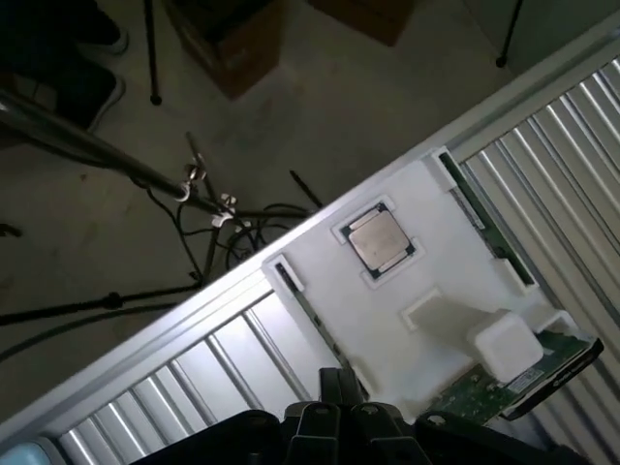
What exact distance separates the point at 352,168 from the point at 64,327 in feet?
3.259

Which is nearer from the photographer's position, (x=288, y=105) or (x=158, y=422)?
(x=158, y=422)

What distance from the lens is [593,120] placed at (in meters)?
0.363

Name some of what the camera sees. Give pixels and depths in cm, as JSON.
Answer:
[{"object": "silver chip", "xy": [378, 243], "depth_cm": 32.5}, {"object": "ribbed pale grey table", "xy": [243, 350], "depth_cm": 33.7}, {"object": "white holder", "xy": [436, 252], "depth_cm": 33.8}, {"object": "dark green ram", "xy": [486, 221], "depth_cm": 32.2}]

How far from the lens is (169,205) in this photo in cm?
116.9

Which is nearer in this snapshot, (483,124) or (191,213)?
(483,124)

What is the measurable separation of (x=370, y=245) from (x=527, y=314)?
0.155 metres

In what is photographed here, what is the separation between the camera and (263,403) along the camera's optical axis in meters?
0.335

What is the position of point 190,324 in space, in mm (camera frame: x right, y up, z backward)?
(-105, -77, -336)

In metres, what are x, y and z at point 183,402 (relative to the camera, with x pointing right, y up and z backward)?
(-0.110, -0.145, -0.332)

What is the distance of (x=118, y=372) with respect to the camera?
0.332 metres

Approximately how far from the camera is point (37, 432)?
32.5 cm

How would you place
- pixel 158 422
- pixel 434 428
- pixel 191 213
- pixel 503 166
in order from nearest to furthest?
pixel 434 428
pixel 158 422
pixel 503 166
pixel 191 213

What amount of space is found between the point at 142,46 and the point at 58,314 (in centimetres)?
88.2

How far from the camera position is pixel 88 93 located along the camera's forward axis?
3.779 feet

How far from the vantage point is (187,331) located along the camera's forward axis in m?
0.335

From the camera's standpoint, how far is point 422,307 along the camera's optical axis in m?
0.325

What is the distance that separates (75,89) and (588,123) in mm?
1274
